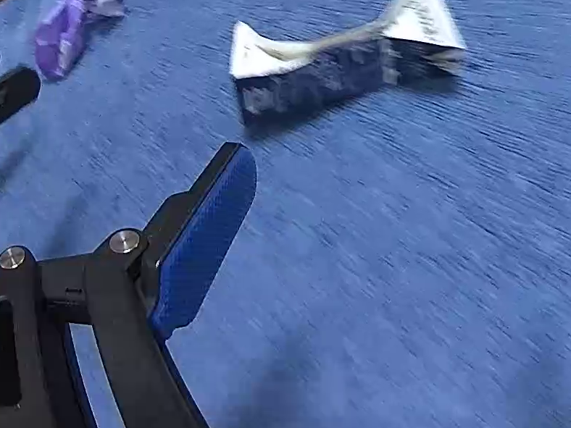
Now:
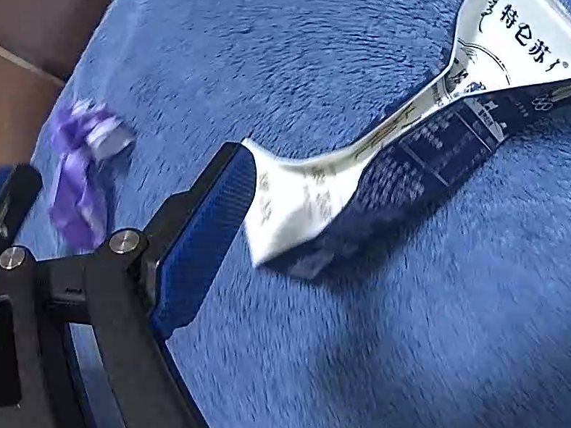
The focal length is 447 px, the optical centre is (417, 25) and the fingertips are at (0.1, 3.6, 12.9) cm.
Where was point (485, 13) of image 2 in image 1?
[408, 6]
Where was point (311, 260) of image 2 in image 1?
[259, 94]
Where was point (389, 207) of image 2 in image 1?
[315, 87]
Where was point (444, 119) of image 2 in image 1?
[367, 47]
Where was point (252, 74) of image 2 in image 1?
[240, 4]
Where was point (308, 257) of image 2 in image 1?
[259, 90]
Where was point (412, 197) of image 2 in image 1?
[329, 89]
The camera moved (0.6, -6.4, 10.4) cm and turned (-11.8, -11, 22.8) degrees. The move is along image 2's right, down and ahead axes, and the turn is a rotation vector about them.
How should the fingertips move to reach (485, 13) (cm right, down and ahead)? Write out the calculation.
Match in image 1: (408, 6)
Lens distortion: small
Corrected for the turn = (408, 6) rotated by (11.8, 11, -22.8) degrees = (468, -99)
Parallax in y = -99 - 13 = -112 px
Pixels from centre = -99 - 25 = -124 px
Depth = (focal length * move down - pixels from centre * move ahead) / parallax = (447 * (-6.4) - (-124) * 10.4) / (-112) = (-2860.8 - (-1289.6)) / (-112) = -1571.2 / (-112) = 14.0 cm
Right of the camera = (x - centre x) * depth / focal length = (485 - 417) * 14.0 / 447 = 2.1 cm
Down from the camera = (y - centre y) * depth / focal length = (13 - 25) * 14.0 / 447 = -0.4 cm
From the fingertips = (right, down, depth) - fingertips = (2.1, -0.4, 14.0) - (0.1, 3.6, 12.9) = (2.0, -4.0, 1.1) cm
Would closing now pinch that exact spot? no
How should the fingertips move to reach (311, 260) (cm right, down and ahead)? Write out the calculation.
Match in image 1: (259, 94)
Lens distortion: too large to triangulate
Depth by eye ~ 14.1 cm
Right of the camera ~ -3.8 cm
Down from the camera ~ 8.4 cm
From the fingertips = (right, down, depth) - fingertips = (-3.8, 8.4, 14.1) - (0.1, 3.6, 12.9) = (-3.9, 4.8, 1.2) cm
Would closing now pinch that exact spot? no
